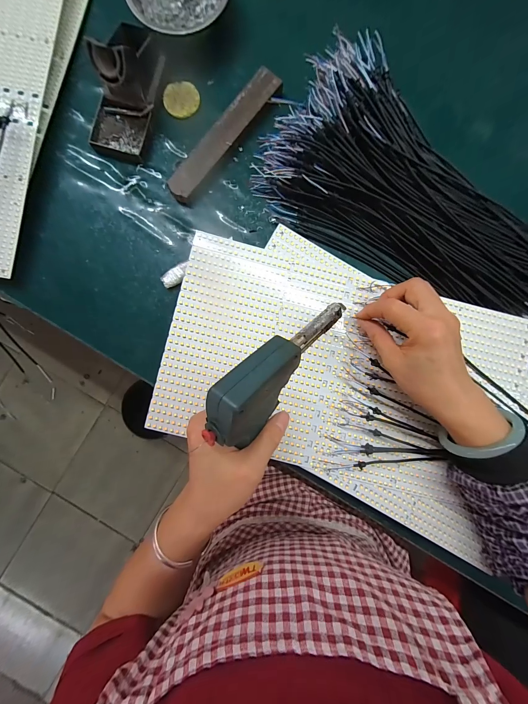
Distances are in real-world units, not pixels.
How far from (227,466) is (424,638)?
175 mm

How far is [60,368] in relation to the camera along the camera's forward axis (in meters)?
1.03

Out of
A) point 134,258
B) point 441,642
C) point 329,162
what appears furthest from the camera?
point 134,258

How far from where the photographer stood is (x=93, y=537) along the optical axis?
112.8 cm

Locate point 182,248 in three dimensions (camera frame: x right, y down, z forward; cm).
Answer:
(-10.8, -13.7, 34.8)

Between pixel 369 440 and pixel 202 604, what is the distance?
0.721 feet

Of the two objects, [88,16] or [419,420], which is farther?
[88,16]

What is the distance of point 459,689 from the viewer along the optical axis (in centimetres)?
15.7

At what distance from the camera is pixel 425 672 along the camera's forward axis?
161mm

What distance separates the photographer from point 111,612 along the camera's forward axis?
10.75 inches

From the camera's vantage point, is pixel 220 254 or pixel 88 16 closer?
pixel 220 254

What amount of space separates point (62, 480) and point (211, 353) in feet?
4.02

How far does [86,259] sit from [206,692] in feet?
1.40

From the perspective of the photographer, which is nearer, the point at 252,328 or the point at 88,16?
the point at 252,328

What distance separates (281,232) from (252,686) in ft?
1.23

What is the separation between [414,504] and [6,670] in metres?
1.91

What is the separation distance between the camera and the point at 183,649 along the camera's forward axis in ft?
0.60

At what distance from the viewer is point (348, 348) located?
1.015 ft

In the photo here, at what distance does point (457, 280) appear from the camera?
335 mm

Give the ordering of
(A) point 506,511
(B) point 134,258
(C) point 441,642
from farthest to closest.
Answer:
(B) point 134,258 → (A) point 506,511 → (C) point 441,642

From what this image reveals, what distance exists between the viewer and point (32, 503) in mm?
1104

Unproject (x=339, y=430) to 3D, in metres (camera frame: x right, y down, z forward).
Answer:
(0.088, 0.092, 0.307)

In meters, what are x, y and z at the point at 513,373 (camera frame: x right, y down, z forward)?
(0.298, 0.026, 0.313)
